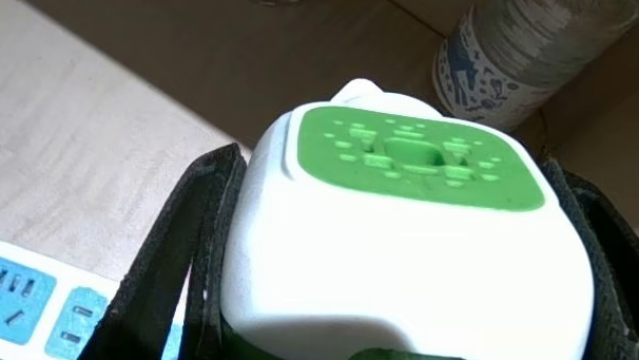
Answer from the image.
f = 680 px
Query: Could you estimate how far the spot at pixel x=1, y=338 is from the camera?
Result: 0.308 m
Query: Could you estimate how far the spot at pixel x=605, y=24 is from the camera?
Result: 0.333 m
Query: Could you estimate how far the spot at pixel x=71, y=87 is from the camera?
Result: 0.395 m
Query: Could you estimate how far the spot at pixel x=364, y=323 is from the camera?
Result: 0.076 m
